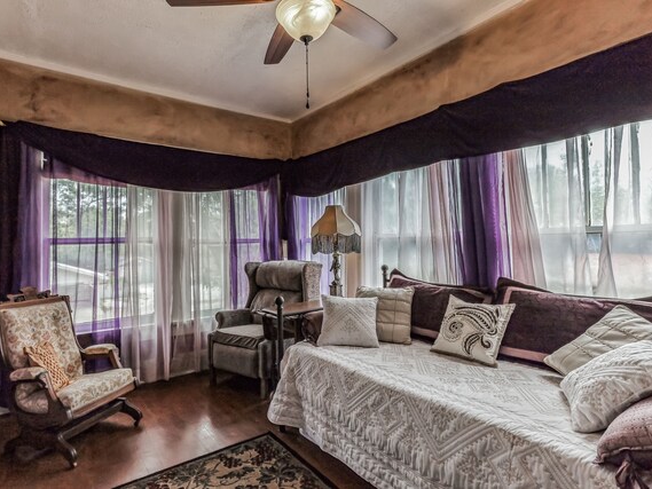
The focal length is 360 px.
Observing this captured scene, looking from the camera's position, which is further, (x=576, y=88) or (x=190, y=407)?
(x=190, y=407)

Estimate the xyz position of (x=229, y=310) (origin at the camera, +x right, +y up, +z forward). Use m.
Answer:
(-0.97, -0.66, 3.60)

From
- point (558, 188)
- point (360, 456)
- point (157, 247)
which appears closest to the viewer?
point (360, 456)

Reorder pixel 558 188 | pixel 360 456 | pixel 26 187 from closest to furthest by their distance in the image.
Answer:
pixel 360 456
pixel 558 188
pixel 26 187

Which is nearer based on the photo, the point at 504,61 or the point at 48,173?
the point at 504,61

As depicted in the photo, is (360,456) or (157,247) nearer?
(360,456)

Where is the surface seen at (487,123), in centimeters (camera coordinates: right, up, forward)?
(108, 81, 249)

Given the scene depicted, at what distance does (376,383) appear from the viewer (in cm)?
186

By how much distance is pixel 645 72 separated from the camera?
1885 mm

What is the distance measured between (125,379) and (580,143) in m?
3.32

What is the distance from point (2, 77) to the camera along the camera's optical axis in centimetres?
274

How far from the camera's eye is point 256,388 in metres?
3.24

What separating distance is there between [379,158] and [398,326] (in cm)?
150

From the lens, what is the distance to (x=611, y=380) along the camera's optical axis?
138cm

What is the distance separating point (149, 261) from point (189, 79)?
172 cm

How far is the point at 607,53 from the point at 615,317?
1.39m

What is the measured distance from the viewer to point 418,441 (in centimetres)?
162

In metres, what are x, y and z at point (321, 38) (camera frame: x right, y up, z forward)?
(-0.04, 1.51, 2.67)

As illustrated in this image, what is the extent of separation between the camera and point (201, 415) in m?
2.73

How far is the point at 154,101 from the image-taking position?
347cm

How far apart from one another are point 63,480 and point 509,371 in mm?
2499

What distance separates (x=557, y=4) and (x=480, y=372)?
7.14 ft

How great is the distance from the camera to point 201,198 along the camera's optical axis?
3730 mm
